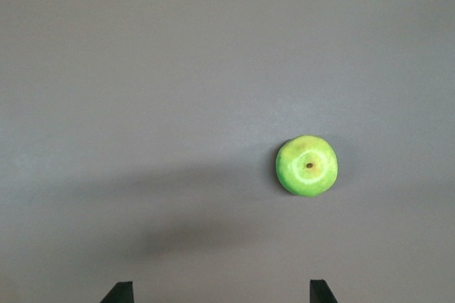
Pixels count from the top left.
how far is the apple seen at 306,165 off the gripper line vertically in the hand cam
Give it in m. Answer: up 0.050 meters
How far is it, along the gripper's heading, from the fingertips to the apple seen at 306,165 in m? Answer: 0.220 meters
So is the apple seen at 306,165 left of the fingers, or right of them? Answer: right
